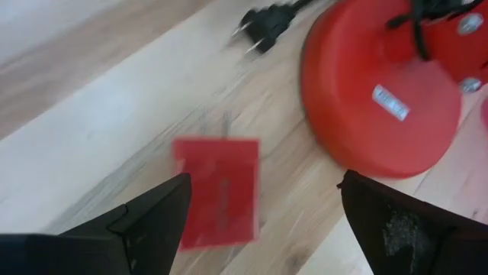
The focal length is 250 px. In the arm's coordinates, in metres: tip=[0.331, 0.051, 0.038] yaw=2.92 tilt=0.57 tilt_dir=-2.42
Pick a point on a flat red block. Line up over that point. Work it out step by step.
Flat red block: at (217, 190)
Where the gripper would land: (238, 178)
Offset right in the image ≈ -0.012 m
Offset up in the image ≈ -0.007 m
Image right, in the arm's axes = (cos(yaw), sin(yaw)) = (cos(2.92), sin(2.92)) = (-0.976, 0.220)
Image up, in the arm's axes = (-sin(yaw), cos(yaw)) = (-0.220, -0.976)
Move = offset right · image right + offset up · image up = -0.012 · (-0.976, 0.220) + (-0.007) · (-0.220, -0.976) = (0.013, 0.004) m
Target = tip + move = (0.331, 0.051) + (0.013, 0.004) = (0.344, 0.055) m
Length of the move = √(0.013² + 0.004²) = 0.014 m
Lined up before moving (within 0.02 m)? 0.014 < 0.02, so yes
